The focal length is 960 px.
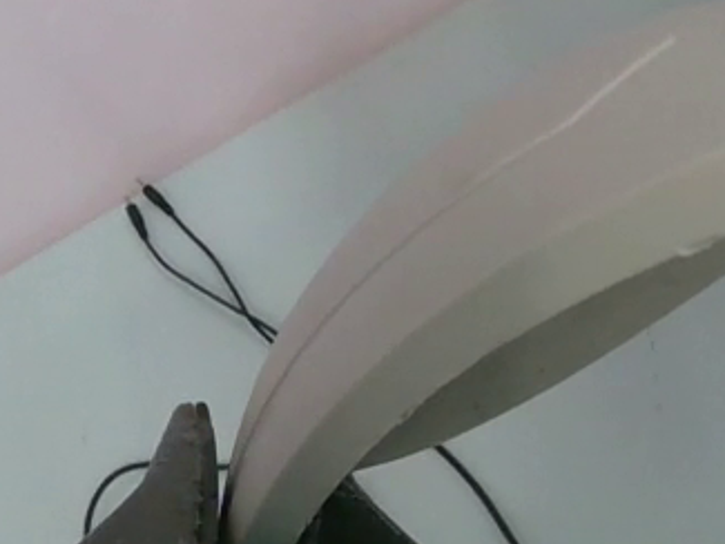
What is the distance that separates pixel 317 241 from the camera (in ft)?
1.881

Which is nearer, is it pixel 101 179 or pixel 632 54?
pixel 632 54

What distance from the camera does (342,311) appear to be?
8.9 cm

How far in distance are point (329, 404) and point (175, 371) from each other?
0.497 m

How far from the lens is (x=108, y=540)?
0.294 ft

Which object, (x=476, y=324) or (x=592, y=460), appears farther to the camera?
(x=592, y=460)

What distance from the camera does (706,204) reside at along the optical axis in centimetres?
7.2

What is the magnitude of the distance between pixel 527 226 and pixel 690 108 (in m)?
0.015

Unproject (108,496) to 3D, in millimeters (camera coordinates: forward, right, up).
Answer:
(536, -147, -129)

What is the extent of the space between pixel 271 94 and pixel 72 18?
0.468 ft

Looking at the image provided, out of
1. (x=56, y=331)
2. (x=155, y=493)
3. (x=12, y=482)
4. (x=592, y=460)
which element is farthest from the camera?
(x=56, y=331)

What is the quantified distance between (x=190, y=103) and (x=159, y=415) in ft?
0.693

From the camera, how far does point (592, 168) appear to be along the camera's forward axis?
7.6 cm

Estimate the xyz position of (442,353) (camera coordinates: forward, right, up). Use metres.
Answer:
(0.081, 0.006, -0.007)

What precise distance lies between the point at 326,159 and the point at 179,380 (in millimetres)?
167

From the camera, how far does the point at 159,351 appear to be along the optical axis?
58.0cm

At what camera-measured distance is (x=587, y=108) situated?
81 millimetres

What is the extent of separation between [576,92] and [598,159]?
0.010m

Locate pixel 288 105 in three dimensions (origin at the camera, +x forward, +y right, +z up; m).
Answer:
(0.652, -0.051, 0.112)

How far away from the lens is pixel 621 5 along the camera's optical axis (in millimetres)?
576

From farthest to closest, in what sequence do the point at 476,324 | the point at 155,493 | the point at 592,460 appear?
the point at 592,460 → the point at 155,493 → the point at 476,324

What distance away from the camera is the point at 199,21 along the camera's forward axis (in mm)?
590

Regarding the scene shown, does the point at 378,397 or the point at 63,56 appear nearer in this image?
the point at 378,397
